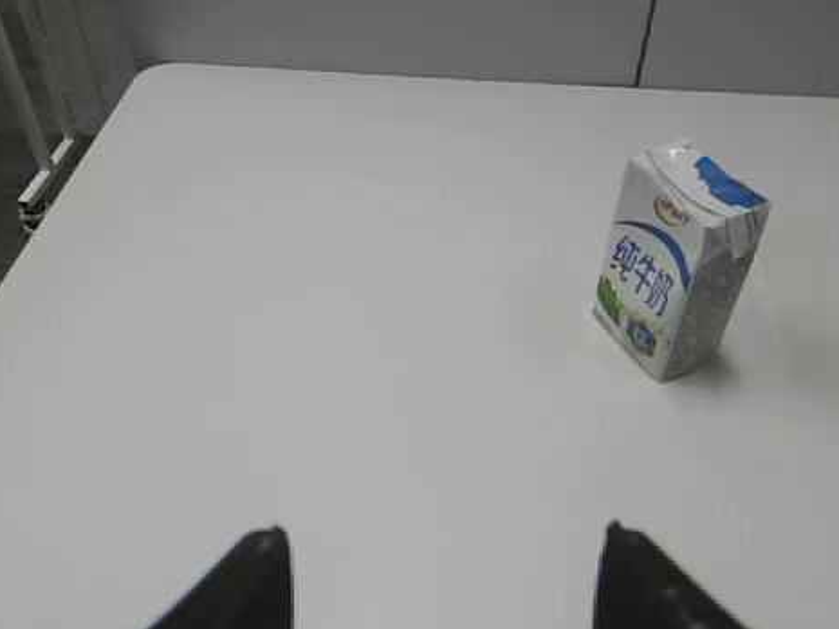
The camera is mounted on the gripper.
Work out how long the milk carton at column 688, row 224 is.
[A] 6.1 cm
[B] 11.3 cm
[B] 11.3 cm
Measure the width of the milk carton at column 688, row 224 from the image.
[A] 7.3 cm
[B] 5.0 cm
[A] 7.3 cm
